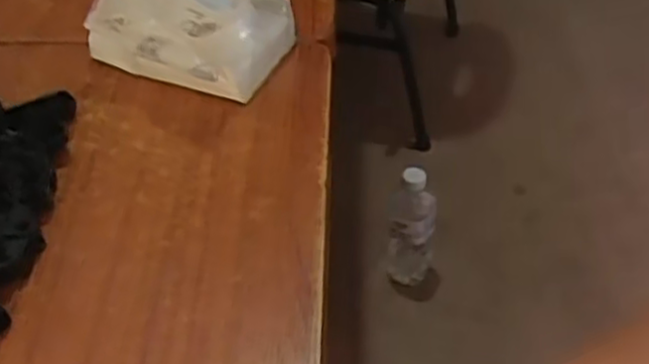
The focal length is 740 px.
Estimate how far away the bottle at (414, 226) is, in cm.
107.9
